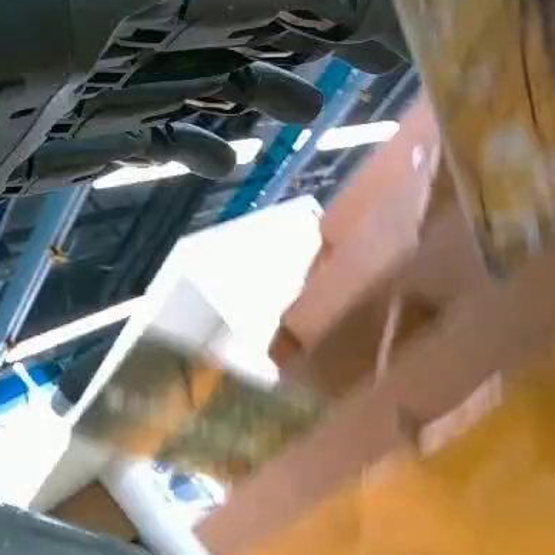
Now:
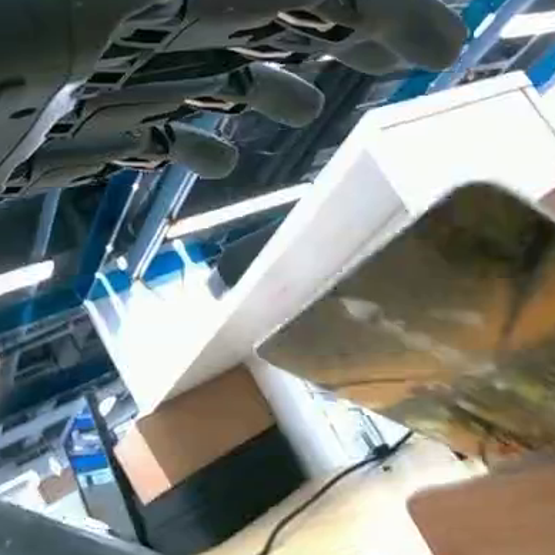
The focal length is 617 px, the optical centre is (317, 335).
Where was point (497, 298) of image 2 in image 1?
[180, 397]
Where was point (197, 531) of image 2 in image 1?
out of view
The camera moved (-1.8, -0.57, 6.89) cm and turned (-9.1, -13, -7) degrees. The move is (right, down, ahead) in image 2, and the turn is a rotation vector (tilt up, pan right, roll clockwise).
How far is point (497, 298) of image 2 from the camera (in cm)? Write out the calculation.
Match in image 1: (180, 397)
Lens distortion: small
Without the rotation = (180, 397) rotated by (9.1, 13, 7) degrees = (322, 290)
Disparity in x = 322 - 497 = -175 px
Pixels from centre = 322 - 317 = 5 px
Depth = (focal length × move right - pixels from centre × move ahead) / disparity = (617 × (-1.8) - 5 × 6.89) / (-175) = (-1110.6 - 34.45) / (-175) = -1145.05 / (-175) = 6.5 cm
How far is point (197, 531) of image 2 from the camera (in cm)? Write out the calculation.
Match in image 1: out of view, so can't triangulate
Depth ≈ 90.8 cm
